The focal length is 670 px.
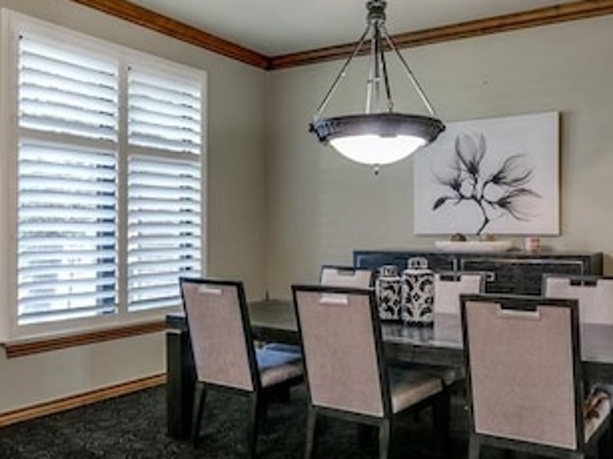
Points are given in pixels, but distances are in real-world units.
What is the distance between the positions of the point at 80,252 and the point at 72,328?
525 mm

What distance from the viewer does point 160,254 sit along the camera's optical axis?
17.3ft

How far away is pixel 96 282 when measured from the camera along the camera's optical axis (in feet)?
15.5

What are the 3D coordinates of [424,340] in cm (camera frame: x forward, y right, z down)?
(307, 54, 51)

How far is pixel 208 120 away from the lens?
5788 millimetres

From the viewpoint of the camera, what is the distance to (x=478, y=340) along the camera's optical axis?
271cm

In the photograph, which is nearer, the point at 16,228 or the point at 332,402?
the point at 332,402

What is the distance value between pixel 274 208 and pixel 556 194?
8.51 feet

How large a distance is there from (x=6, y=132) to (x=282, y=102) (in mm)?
2841

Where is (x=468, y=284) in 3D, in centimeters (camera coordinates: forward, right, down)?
(405, 98, 33)

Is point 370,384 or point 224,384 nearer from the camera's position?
point 370,384

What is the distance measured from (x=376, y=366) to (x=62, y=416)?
242 cm

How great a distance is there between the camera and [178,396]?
12.9ft

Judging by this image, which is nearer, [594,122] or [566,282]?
[566,282]

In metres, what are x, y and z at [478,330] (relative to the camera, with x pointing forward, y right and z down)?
(2.70, 0.69, 0.41)

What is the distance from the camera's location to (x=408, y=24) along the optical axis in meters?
5.40

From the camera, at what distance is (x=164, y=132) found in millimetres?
5313

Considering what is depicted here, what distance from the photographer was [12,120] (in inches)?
165

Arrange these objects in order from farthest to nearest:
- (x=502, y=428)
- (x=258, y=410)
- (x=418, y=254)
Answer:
(x=418, y=254), (x=258, y=410), (x=502, y=428)

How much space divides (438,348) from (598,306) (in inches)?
49.1

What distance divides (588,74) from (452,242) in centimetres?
158

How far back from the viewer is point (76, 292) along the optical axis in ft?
15.1

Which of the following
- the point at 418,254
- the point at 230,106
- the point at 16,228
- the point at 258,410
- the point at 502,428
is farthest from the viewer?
the point at 230,106
